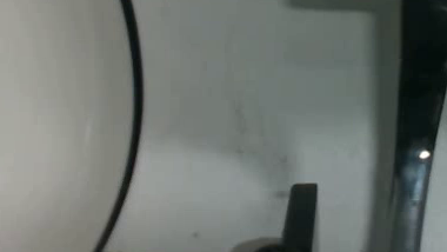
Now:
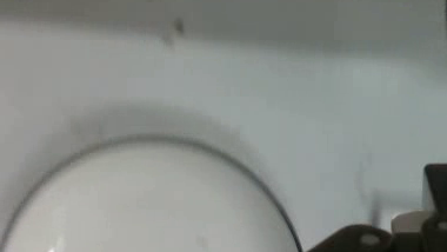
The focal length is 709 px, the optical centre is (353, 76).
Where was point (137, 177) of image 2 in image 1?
out of view
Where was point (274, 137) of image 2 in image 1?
out of view
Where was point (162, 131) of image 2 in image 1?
out of view
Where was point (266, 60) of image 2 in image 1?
out of view
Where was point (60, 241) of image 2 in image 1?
out of view
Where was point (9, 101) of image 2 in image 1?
out of view
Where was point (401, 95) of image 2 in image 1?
out of view
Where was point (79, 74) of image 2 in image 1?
out of view
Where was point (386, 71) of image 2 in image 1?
out of view
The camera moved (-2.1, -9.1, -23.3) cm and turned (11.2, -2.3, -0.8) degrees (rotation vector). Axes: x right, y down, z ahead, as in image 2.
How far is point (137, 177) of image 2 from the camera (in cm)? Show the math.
In image 1: out of view, so can't triangulate
Depth ≈ 43.7 cm
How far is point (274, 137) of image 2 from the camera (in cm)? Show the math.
In image 1: out of view, so can't triangulate
Depth ≈ 44.5 cm
